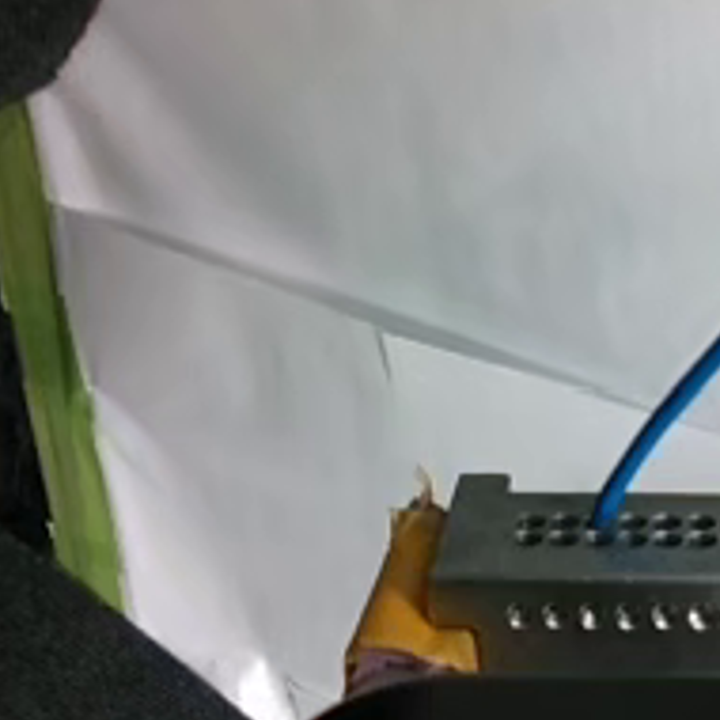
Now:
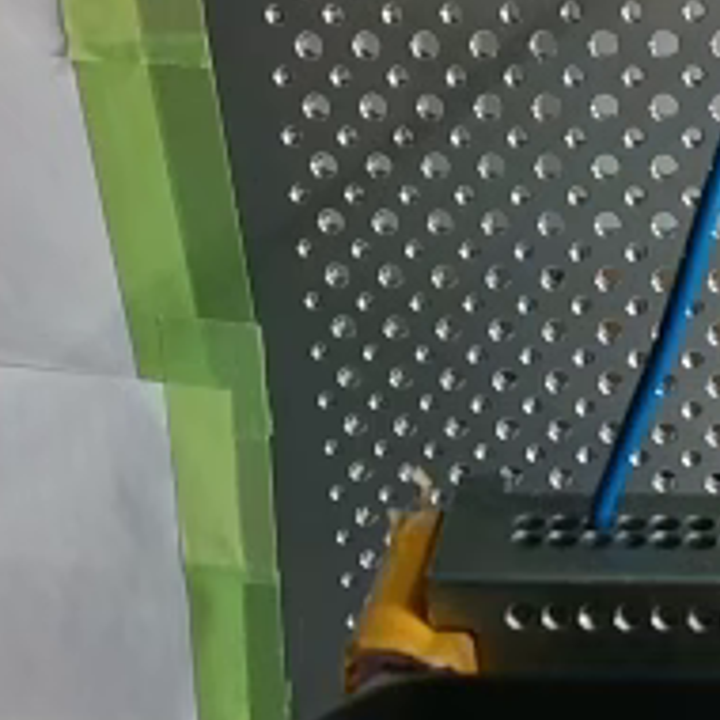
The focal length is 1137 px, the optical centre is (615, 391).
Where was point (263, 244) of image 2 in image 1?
out of view
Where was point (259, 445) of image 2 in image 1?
out of view
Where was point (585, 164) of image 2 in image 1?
out of view
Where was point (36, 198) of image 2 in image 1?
out of view
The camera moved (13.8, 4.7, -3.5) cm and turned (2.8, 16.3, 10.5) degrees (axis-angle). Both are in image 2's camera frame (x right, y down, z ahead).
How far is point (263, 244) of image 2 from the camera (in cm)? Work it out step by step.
In image 1: out of view, so can't triangulate
Depth by eye ≈ 41.4 cm
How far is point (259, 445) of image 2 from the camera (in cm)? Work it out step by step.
In image 1: out of view, so can't triangulate
Depth by eye ≈ 44.7 cm
